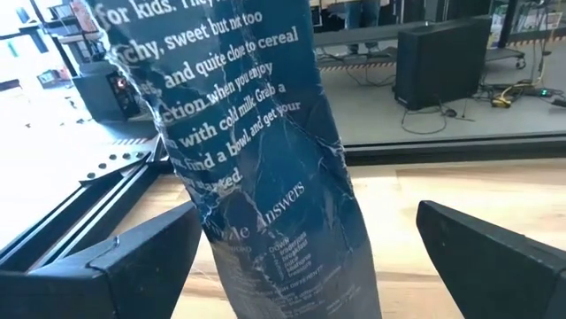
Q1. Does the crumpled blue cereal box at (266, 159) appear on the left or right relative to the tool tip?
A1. left

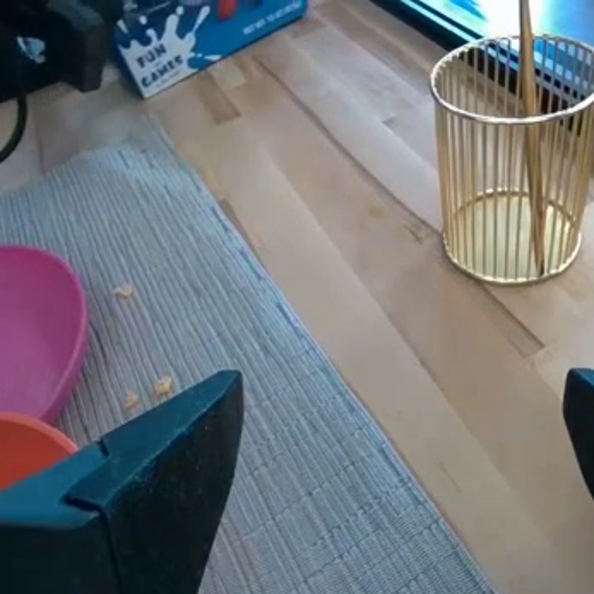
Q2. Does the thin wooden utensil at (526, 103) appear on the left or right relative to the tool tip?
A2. right

